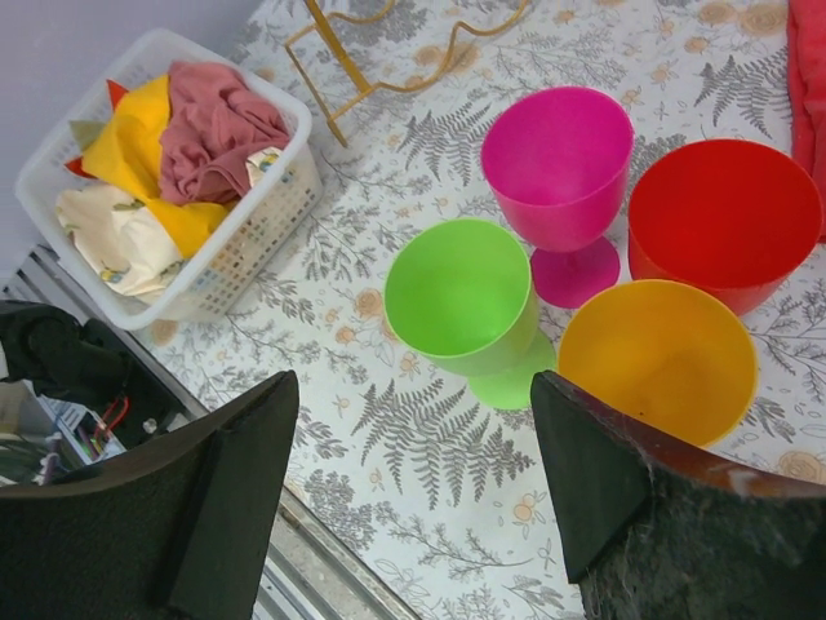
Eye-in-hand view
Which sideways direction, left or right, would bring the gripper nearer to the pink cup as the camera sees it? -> Right
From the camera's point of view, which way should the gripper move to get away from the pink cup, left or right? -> Left
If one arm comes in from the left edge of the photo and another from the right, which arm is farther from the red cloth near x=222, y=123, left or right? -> Right
